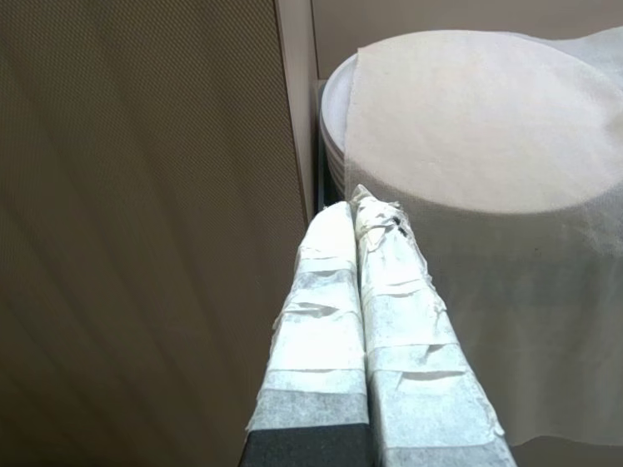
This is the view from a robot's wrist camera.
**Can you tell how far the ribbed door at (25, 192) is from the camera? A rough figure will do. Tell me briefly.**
Looks like 29 centimeters.

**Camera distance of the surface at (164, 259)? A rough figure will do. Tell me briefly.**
The surface at (164, 259) sits about 32 centimeters away.

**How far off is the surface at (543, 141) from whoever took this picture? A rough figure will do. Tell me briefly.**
About 38 centimeters.

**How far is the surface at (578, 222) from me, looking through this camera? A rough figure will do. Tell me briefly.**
Around 34 centimeters.

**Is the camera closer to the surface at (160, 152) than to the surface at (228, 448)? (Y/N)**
Y

